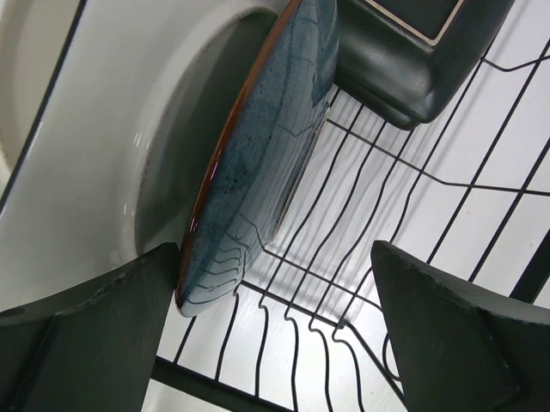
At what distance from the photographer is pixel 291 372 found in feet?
1.116

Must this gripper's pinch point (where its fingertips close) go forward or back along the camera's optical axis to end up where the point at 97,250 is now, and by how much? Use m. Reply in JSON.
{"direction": "back", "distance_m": 0.022}

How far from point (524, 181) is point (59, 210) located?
39.9 centimetres

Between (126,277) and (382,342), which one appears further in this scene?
(382,342)

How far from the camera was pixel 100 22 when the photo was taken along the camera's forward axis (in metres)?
0.096

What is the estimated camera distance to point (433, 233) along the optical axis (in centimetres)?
33.8

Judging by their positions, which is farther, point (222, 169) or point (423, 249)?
point (423, 249)

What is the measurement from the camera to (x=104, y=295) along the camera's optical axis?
0.289ft

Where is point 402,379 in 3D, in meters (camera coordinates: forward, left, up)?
(0.114, -0.043, -0.059)

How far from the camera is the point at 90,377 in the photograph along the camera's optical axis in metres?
0.080

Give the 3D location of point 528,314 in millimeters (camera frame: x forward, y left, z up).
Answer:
(69, -52, -22)

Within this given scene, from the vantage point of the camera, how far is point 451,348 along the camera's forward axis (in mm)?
82

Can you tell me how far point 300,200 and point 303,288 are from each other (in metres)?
0.087

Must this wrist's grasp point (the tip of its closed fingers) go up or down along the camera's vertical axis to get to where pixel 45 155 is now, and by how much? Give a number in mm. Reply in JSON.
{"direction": "up", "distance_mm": 34}

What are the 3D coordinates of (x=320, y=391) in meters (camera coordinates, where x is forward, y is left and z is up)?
(0.344, -0.046, -0.188)

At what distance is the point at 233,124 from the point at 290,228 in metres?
0.219

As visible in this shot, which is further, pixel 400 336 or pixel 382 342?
pixel 382 342

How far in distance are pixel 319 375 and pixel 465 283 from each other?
0.291 m

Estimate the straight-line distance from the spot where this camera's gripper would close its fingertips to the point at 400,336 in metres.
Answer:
0.062

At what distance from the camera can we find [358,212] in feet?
1.082

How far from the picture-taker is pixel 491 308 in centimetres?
7.5

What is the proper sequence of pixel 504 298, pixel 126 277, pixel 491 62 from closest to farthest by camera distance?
pixel 504 298, pixel 126 277, pixel 491 62

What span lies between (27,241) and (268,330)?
0.262 meters

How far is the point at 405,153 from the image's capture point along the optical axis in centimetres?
32.8

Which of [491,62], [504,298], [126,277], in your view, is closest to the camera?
[504,298]

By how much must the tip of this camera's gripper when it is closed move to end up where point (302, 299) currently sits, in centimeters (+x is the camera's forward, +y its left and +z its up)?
(18.4, -2.7, -7.3)
